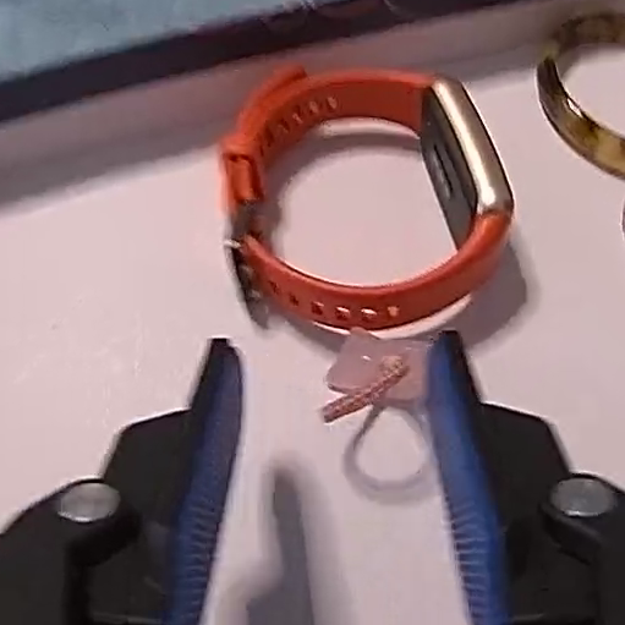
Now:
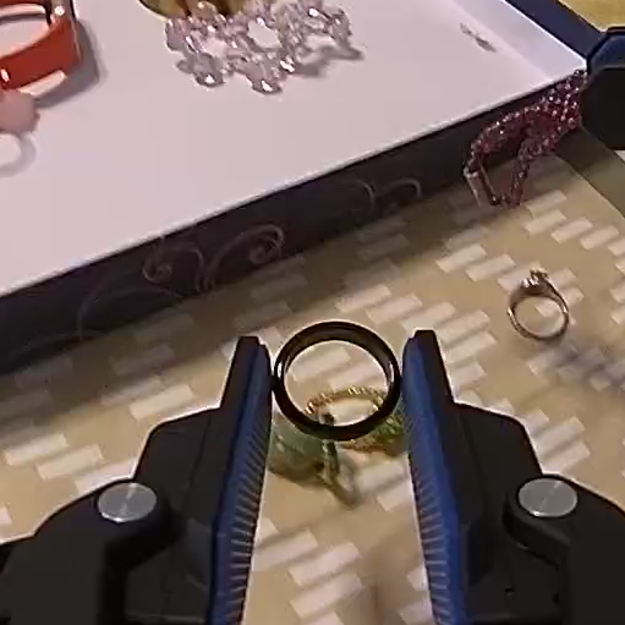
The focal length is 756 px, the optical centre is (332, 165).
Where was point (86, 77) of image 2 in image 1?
[509, 298]
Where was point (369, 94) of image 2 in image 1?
out of view
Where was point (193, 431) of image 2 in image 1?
on the gripper
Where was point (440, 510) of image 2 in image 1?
on the gripper
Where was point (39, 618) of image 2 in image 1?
on the gripper
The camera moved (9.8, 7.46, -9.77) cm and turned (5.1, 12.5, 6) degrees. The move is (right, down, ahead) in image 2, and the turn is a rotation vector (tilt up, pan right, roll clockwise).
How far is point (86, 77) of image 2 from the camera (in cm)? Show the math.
Match in image 1: (509, 298)
Lens distortion: too large to triangulate
Estimated depth ≈ 26.8 cm
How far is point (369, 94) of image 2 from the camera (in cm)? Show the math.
Match in image 1: out of view, so can't triangulate
Estimated depth ≈ 27.8 cm
